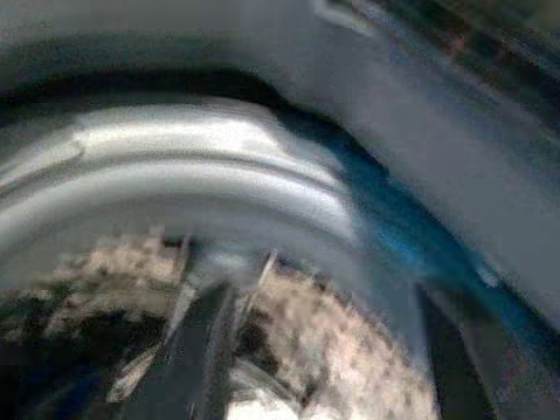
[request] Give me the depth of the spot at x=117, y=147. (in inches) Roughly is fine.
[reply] It's 12 in away.
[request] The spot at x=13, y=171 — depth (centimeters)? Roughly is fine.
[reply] The depth is 28 cm.
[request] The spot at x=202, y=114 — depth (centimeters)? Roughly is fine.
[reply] Its depth is about 33 cm.
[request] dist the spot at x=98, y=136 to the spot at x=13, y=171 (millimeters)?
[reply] I get 55 mm.
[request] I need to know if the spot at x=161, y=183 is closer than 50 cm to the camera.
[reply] yes
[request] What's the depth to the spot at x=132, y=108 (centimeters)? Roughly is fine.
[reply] It's 32 cm away.
